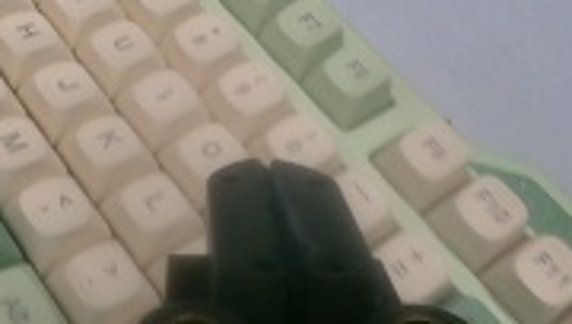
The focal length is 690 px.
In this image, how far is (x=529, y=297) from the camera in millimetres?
156

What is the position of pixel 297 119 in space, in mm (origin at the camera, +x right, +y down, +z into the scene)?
(2, -10, 167)

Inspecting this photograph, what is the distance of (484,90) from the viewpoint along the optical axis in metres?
0.254

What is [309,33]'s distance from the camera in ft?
0.603

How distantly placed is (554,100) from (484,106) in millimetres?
32

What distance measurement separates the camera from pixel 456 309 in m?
0.149

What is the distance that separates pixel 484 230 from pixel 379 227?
0.025m

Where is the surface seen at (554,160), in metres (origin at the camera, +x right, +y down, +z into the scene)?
(0.089, 0.000, 0.242)

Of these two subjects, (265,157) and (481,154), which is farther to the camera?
(481,154)

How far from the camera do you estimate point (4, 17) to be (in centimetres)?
16.9

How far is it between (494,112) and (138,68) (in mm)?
134

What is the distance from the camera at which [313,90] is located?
18.1 cm

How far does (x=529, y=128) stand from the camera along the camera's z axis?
0.815 ft

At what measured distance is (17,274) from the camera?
12.9 cm

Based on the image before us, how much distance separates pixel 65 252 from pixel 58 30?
66mm

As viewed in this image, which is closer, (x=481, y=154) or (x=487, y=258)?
(x=487, y=258)

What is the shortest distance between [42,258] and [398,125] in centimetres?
9.7

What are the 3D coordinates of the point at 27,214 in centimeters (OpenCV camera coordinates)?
(-5.3, 1.1, 13.6)

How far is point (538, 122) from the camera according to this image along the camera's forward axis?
252 mm

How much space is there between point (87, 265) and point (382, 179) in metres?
0.075
